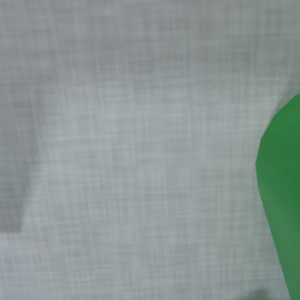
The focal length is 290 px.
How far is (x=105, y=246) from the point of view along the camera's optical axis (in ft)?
0.30

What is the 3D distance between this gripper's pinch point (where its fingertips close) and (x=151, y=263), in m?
0.02

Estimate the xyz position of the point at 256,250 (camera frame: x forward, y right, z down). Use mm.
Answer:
(91, 34, 32)

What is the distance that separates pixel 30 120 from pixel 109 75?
2.6 centimetres

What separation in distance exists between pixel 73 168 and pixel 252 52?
5.9 cm

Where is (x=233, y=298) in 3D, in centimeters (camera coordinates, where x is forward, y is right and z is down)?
(9.6, 2.8, 5.0)

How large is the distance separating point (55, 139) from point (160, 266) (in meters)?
0.05

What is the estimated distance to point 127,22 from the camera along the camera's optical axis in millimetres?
74

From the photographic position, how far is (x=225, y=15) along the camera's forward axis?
0.238 feet

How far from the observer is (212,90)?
0.255 ft

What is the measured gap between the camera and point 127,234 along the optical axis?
0.09 metres

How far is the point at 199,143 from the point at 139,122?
0.059 ft

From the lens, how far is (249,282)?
94 millimetres

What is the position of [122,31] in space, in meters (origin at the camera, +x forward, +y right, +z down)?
(0.075, -0.007, -0.030)

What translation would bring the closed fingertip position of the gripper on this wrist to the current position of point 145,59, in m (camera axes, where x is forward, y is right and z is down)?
(-0.002, -0.004, -0.054)

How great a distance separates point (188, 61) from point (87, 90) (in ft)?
0.09

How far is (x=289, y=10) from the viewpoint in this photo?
0.07 metres

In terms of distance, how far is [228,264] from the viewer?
93 mm

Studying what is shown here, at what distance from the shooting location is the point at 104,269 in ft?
0.31
